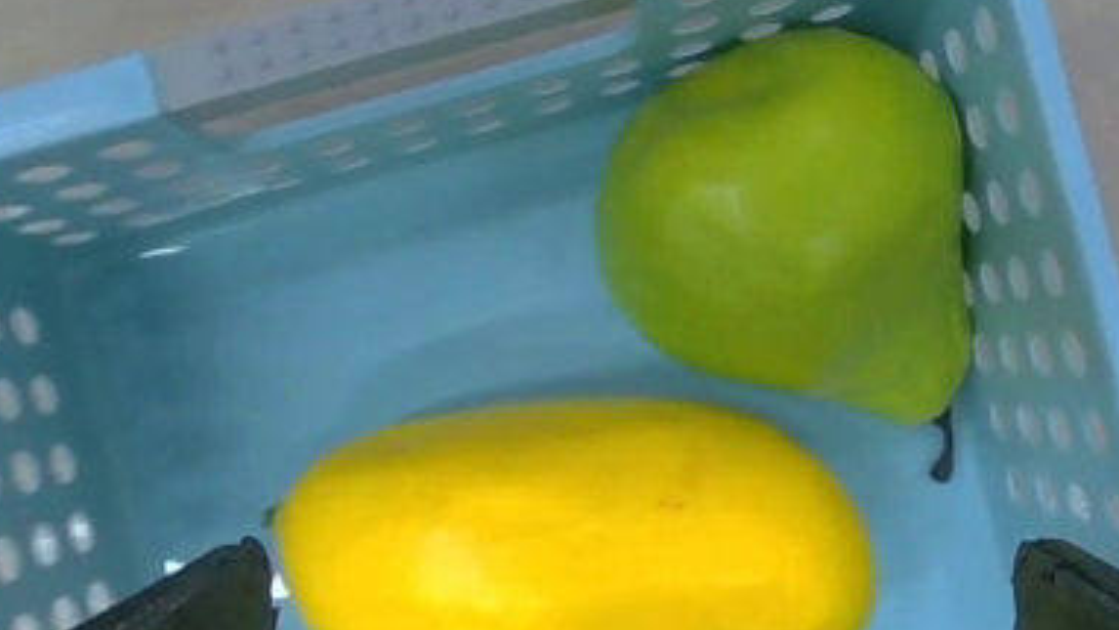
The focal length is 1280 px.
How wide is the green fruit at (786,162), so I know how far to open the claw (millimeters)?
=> 69 mm
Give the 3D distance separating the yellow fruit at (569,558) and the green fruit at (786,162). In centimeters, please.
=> 8.3 cm
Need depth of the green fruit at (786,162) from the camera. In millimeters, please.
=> 222 mm
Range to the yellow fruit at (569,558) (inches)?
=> 9.4 in
